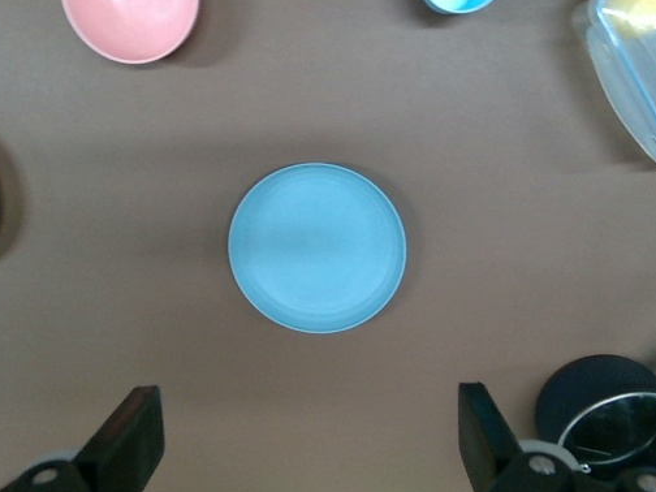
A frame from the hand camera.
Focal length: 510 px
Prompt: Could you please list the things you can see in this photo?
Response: Plate, pink bowl, blue rim, clear container, dark round object, gripper fingers

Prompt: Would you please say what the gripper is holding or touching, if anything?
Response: The gripper does not appear to be holding anything, as its fingers are open and apart.

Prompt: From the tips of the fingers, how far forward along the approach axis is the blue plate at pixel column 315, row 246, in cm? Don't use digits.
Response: forty-two centimetres

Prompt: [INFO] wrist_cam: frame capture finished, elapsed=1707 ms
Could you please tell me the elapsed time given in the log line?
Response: 1707 ms

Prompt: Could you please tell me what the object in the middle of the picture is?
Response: It is a round, light blue plate.

